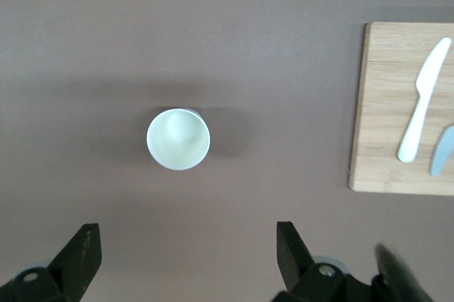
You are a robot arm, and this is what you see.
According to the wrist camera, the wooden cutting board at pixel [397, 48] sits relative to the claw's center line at 0.12 m up.
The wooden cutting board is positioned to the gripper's right.
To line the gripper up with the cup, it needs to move 0.03 m to the left.
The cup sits 0.44 m from the camera.
